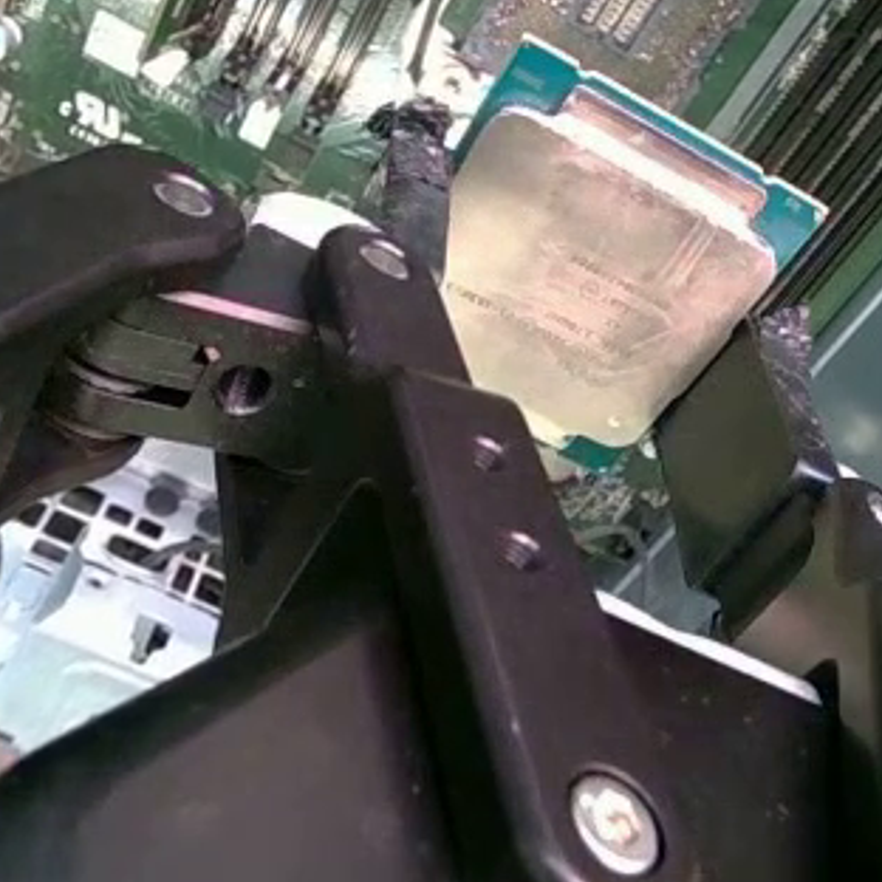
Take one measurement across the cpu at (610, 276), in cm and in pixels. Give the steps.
True span: about 4.2 cm
Edge pixels: (452, 181), (723, 345)
Span in the image = sqrt((723 - 452)^2 + (345 - 181)^2) = 317 px
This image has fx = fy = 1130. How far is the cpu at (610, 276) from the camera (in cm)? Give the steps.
Depth = focal length * true span / span in the image = 1130 * 4.2 / 317 = 15.0 cm
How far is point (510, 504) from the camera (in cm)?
8.2
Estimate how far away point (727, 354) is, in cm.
15.0
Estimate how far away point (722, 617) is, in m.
0.127
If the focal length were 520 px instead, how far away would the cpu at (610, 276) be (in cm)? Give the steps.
Depth = focal length * true span / span in the image = 520 * 4.2 / 317 = 6.9 cm
